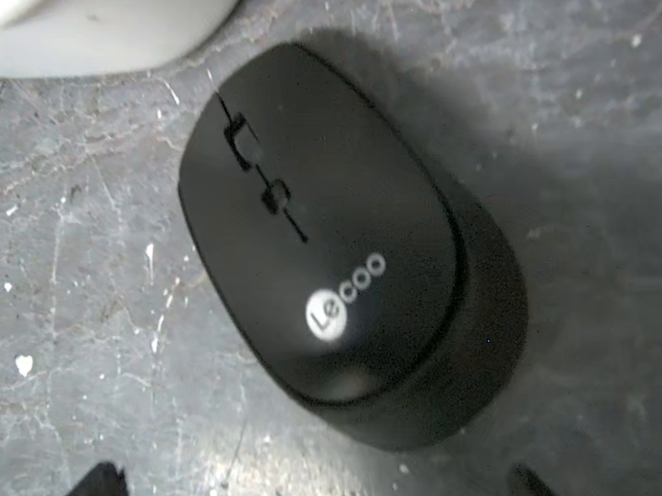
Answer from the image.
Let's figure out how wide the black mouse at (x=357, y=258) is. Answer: 0.05 m.
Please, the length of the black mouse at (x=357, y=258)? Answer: 0.09 m.
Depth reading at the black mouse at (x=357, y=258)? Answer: 0.10 m.
